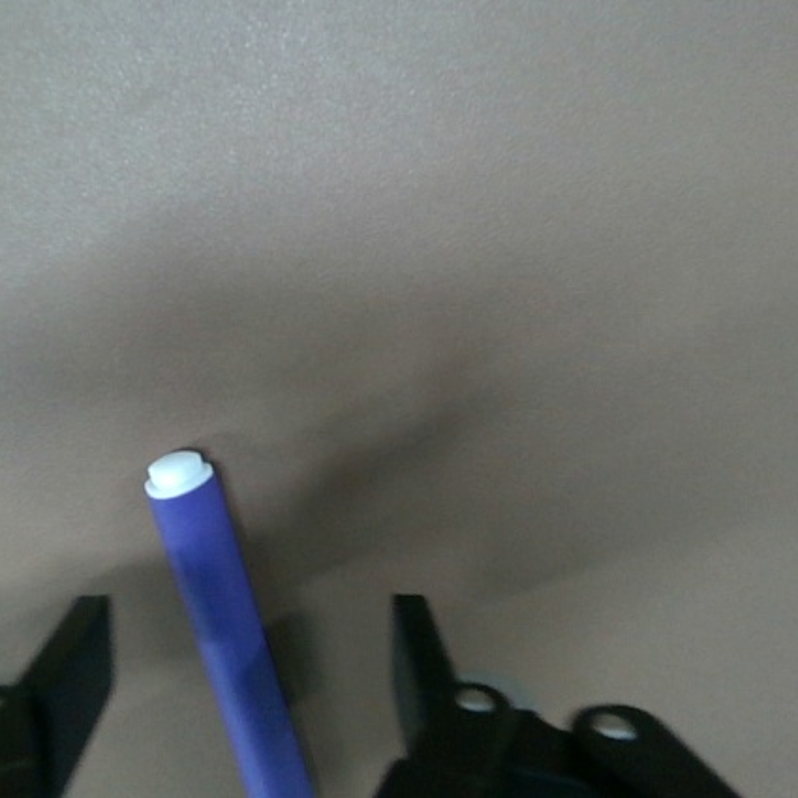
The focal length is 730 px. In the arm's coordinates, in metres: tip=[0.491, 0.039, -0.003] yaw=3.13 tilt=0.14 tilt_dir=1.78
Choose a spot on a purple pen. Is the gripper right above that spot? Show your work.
Purple pen: pixel (224, 620)
Spot straight below the gripper: (249, 630)
Offset right in the image ~ -0.005 m
Offset up in the image ~ 0.007 m
Image right, in the arm's axes = (cos(yaw), sin(yaw)) = (cos(3.13), sin(3.13)) = (-1.000, 0.012)
Image up, in the arm's axes = (-sin(yaw), cos(yaw)) = (-0.012, -1.000)
Move = offset right * image right + offset up * image up = -0.005 * (-1.000, 0.012) + 0.007 * (-0.012, -1.000) = (0.005, -0.007) m
Target = tip + move = (0.491, 0.039) + (0.005, -0.007) = (0.496, 0.032) m
Length of the move = sqrt(0.005**2 + (-0.007)**2) = 0.009 m
Lined up (within 0.02 m)? 0.009 < 0.02, so yes
